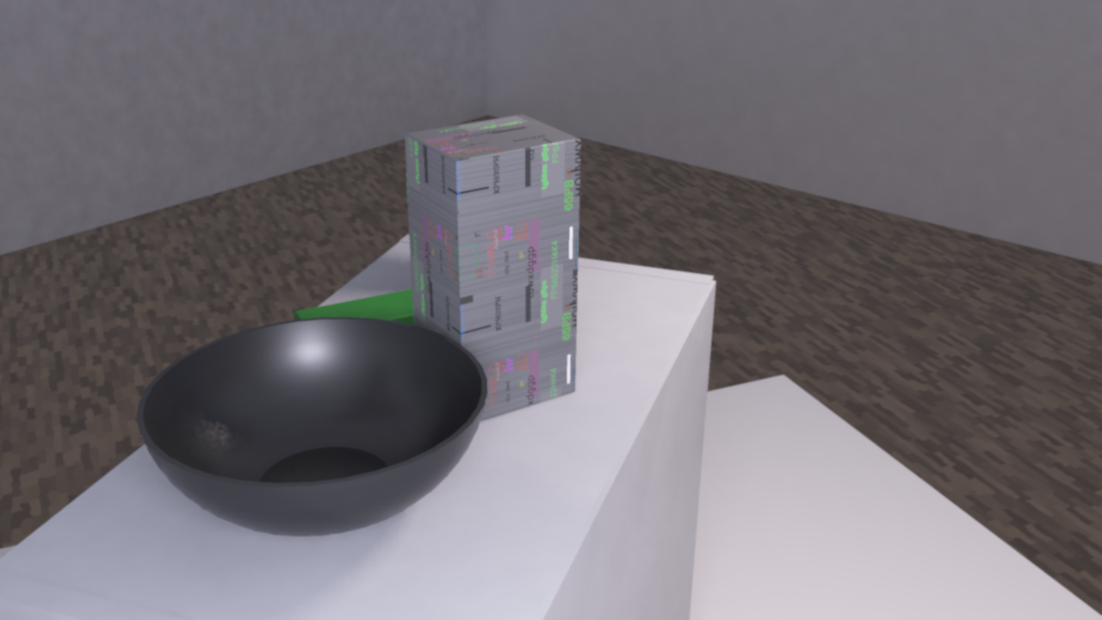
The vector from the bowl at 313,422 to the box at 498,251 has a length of 14.7 centimetres.
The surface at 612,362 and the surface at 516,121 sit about 17.6 centimetres from each other.
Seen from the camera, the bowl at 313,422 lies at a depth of 64.7 centimetres.
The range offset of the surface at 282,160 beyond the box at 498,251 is 391.4 centimetres.
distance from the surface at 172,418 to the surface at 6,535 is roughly 204.5 centimetres
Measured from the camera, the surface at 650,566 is 76.6 centimetres away.
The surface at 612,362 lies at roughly 73.9 centimetres from the camera.
